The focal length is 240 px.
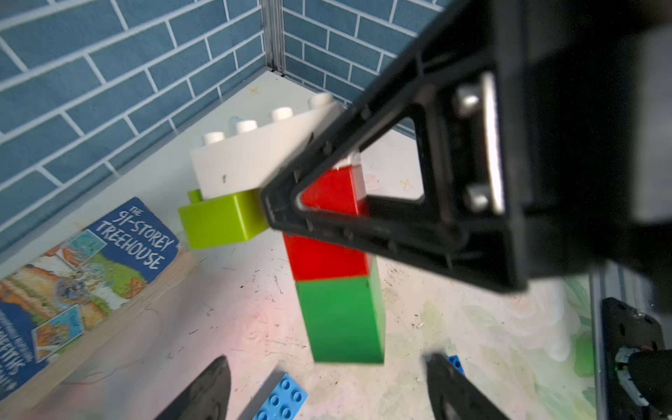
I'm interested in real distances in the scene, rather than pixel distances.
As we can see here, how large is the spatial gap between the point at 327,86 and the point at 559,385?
661 millimetres

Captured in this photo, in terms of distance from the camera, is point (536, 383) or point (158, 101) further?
point (158, 101)

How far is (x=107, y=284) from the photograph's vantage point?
259 mm

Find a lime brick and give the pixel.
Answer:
(222,218)

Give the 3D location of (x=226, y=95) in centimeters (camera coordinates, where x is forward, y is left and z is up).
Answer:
(49.2, 21.3, 25.3)

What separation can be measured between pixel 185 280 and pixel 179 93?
0.33 meters

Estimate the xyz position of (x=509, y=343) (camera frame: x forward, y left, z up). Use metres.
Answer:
(0.312, -0.240, -0.147)

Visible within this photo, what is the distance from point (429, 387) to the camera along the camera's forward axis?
3.56 inches

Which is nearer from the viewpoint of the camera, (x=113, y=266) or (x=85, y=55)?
(x=113, y=266)

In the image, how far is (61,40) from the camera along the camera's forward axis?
278 millimetres

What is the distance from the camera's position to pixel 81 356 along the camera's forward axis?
0.791 ft

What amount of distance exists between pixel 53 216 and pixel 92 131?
0.13m

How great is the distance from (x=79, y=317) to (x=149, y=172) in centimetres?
21.7

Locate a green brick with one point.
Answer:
[342,319]

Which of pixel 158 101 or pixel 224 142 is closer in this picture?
pixel 224 142

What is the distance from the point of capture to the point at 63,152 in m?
0.32

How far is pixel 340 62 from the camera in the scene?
53.8 cm

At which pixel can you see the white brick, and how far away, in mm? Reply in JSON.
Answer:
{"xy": [247, 160], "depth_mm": 99}

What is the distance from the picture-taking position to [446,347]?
298 millimetres

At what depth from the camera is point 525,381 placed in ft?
0.96

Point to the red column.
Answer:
(327, 258)
